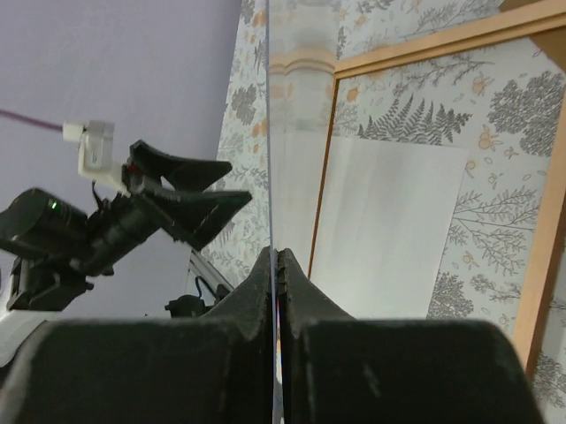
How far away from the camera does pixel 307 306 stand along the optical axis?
85mm

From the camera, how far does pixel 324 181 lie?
1.779ft

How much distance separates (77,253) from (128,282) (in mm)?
613

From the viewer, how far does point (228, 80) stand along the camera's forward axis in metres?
0.91

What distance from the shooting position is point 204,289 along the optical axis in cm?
90.5

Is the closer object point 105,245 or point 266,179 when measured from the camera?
point 105,245

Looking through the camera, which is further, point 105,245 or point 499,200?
point 105,245

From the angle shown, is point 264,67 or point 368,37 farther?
point 264,67

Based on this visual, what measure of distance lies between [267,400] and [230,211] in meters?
0.33

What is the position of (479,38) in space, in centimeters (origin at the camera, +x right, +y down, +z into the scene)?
(20.3, -17.9, 35.1)

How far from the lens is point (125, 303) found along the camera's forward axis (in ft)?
3.07

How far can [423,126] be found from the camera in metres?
0.40

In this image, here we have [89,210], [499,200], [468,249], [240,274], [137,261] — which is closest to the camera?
[499,200]

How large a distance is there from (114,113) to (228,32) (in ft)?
1.15

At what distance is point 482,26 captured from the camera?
349mm

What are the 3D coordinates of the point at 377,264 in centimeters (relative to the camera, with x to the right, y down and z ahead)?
(12.4, 6.6, 44.9)

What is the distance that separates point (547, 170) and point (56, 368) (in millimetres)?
373

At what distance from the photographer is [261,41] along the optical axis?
72.7cm

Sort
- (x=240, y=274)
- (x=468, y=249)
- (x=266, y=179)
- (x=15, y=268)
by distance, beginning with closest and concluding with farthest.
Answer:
(x=468, y=249), (x=15, y=268), (x=266, y=179), (x=240, y=274)

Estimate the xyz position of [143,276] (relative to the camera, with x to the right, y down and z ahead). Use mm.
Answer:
(-377, 175, 946)

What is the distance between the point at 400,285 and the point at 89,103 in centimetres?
74.0

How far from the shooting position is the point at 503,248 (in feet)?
1.07

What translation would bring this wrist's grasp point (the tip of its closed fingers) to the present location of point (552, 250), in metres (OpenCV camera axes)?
(0.232, 0.014, 0.142)

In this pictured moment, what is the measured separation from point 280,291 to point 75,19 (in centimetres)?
85.1

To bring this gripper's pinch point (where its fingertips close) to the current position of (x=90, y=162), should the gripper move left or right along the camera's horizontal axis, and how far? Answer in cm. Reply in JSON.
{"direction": "left", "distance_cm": 18.2}

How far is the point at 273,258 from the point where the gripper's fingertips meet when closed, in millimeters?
23

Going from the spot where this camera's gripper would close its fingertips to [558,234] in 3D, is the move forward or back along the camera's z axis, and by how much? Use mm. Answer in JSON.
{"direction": "forward", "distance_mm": 141}
